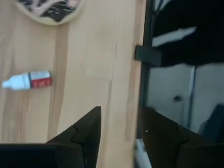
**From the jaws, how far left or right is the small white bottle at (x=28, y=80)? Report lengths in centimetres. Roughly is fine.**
left: 10cm

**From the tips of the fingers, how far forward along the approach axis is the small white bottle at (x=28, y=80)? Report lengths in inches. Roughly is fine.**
3in

